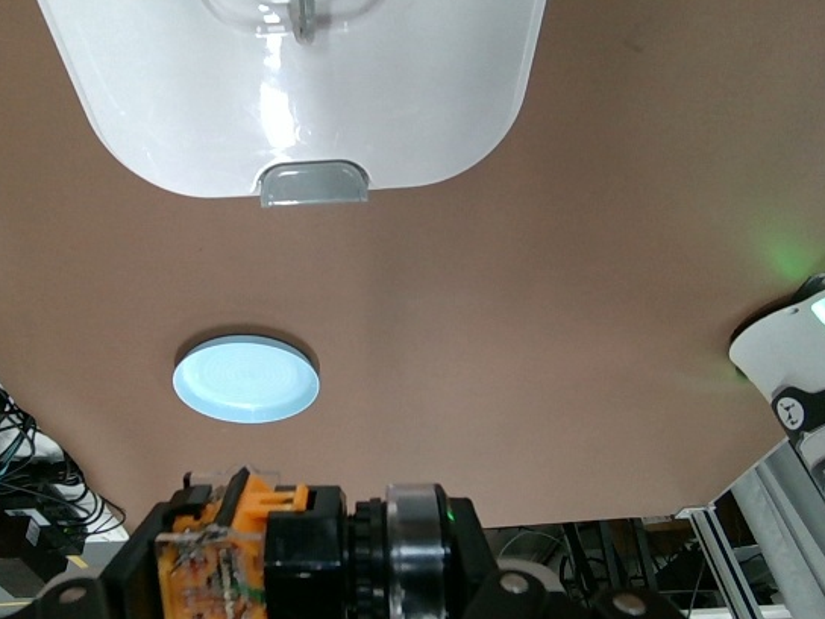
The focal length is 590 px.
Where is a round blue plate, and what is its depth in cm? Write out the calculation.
Location: (247, 378)
Edge pixels: (173, 380), (319, 380)
Size in the image = 319 - 173 = 146 px
Actual size ≈ 18.5 cm
Depth = focal length · actual size / size in the image = 590 · 18.5 / 146 = 74.8 cm
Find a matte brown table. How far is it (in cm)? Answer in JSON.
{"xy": [590, 320], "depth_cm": 71.3}
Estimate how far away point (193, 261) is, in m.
0.609
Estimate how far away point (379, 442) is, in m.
0.924
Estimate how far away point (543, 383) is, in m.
0.817
